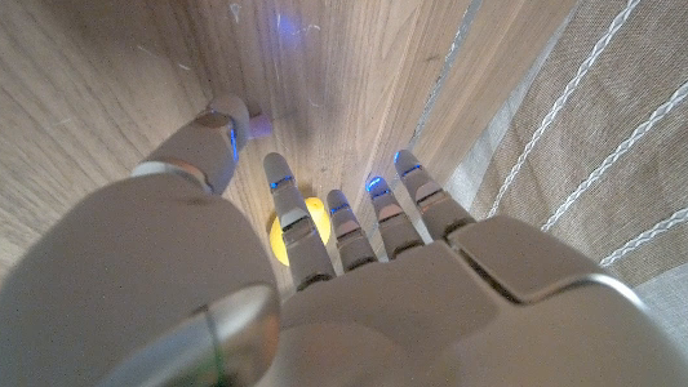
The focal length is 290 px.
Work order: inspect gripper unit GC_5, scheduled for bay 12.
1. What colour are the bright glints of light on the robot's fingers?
Blue
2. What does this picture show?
A robotic hand reaches over a wooden surface towards a rounded yellow object, with striped fabric off to the right.
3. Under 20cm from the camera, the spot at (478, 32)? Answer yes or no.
No.
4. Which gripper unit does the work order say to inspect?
The work order says to inspect gripper unit GC_5.
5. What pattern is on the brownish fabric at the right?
Pale, braided-looking stripes
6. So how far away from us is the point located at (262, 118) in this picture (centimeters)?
Approx. 19.1cm.
